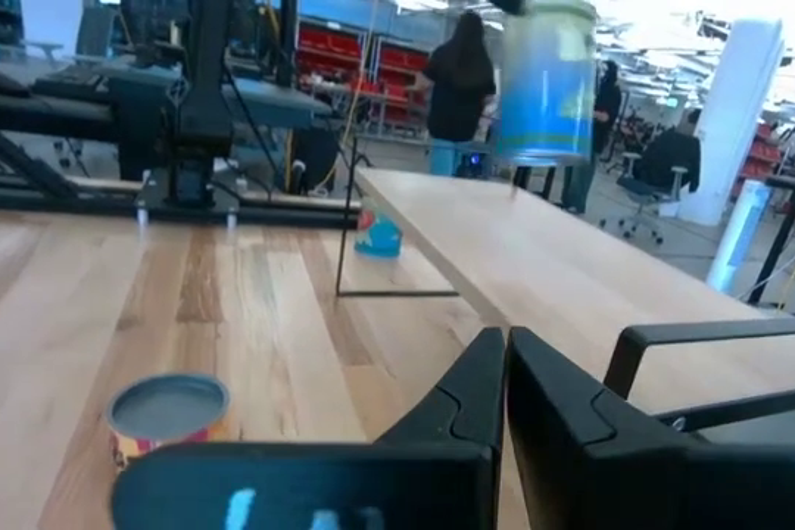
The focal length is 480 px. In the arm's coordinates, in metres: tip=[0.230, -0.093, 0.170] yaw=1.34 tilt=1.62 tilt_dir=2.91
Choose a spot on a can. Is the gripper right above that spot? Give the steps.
Can: at (168, 410)
Where the gripper would land: below the picture
Gap right in the picture ≈ -0.164 m
Gap up in the picture ≈ 0.158 m
Picture right, in the arm's axes = (cos(yaw), sin(yaw)) = (cos(1.34), sin(1.34)) = (0.229, 0.973)
Picture up, in the arm's axes = (-sin(yaw), cos(yaw)) = (-0.973, 0.229)
Move = gap right * picture right + gap up * picture up = -0.164 * (0.229, 0.973) + 0.158 * (-0.973, 0.229) = (-0.191, -0.123) m
Goal = tip + move = (0.230, -0.093) + (-0.191, -0.123) = (0.039, -0.216) m
Length of the move = sqrt((-0.191)^2 + (-0.123)^2) = 0.227 m
Lined up (within 0.02 m)? 0.227 >= 0.02, so no
